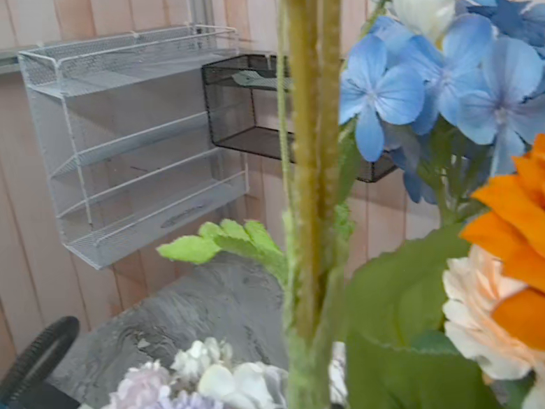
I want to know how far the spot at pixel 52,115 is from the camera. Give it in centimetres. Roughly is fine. 71
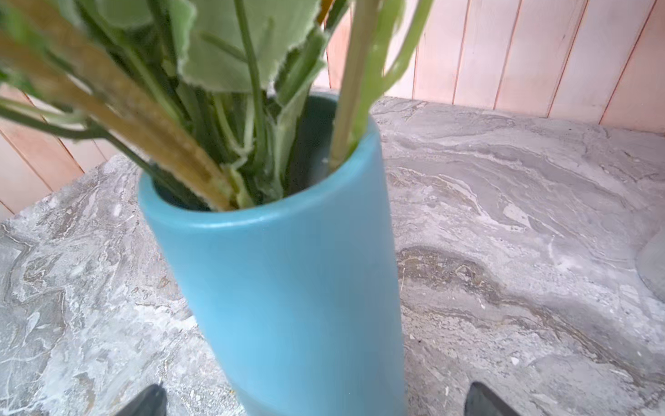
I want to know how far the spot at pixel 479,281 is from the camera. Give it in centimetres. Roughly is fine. 29
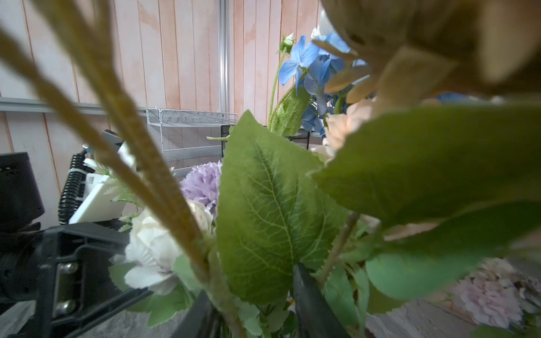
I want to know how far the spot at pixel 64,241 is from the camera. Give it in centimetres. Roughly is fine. 12
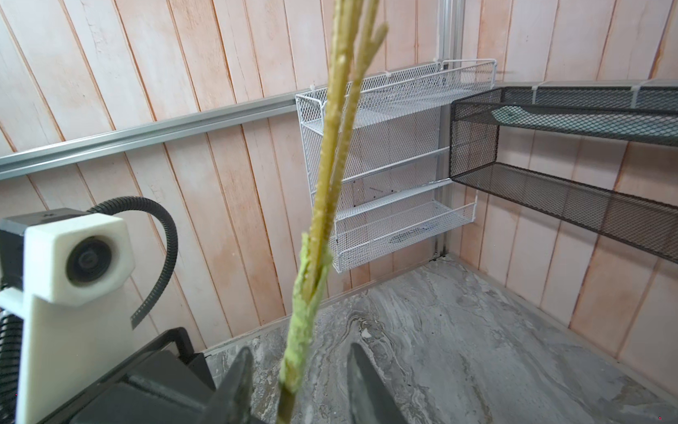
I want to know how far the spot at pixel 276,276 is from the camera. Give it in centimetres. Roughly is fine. 63
